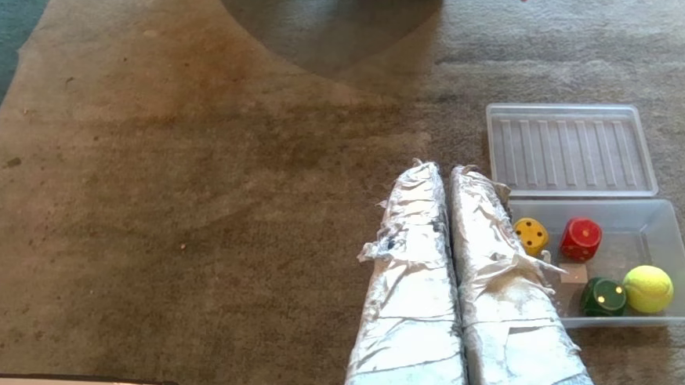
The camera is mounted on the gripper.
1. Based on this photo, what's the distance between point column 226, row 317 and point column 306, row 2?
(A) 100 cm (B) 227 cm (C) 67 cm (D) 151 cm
(C)
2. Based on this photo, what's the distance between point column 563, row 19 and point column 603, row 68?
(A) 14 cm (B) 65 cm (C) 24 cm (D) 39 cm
(A)
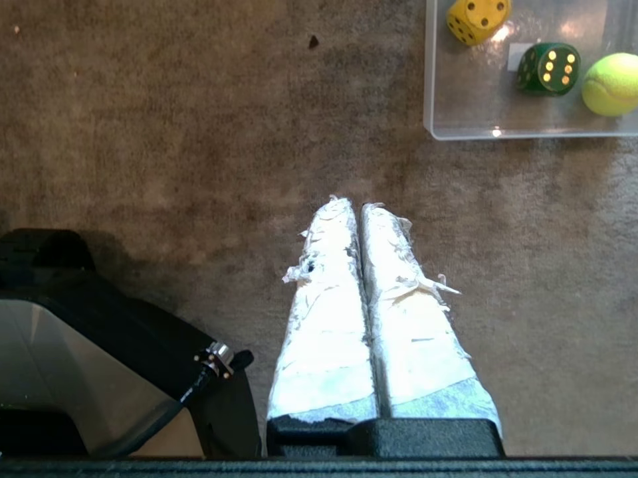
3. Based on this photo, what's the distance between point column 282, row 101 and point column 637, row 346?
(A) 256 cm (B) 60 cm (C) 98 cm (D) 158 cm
(B)
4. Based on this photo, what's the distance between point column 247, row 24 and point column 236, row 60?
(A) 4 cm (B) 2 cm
(A)
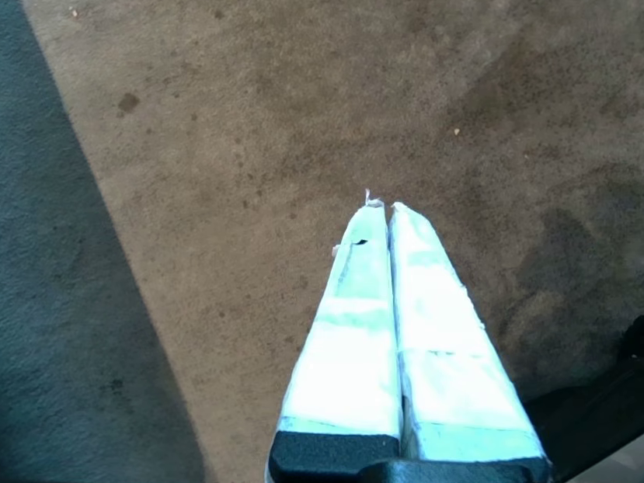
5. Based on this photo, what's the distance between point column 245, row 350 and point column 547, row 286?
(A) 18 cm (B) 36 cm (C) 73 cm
(B)
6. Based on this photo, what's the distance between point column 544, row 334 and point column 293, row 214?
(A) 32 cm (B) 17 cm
(A)
